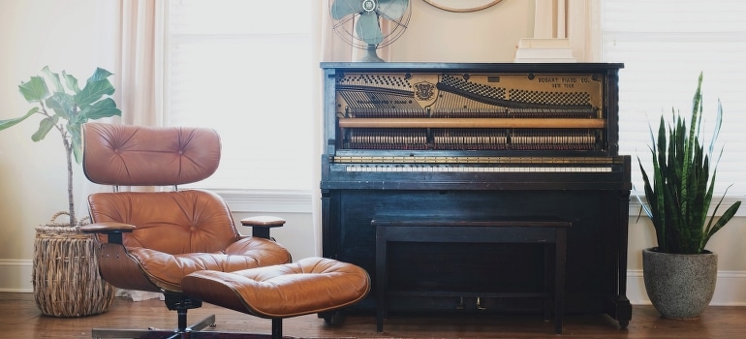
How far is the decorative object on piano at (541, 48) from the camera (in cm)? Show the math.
Edges: (514, 58), (576, 58)
Actual size: about 33.4 cm
Apparent size = 576 - 514 = 62 px
Focal length: about 680 px
Depth = focal length * actual size / apparent size = 680 * 33.4 / 62 = 366.3 cm
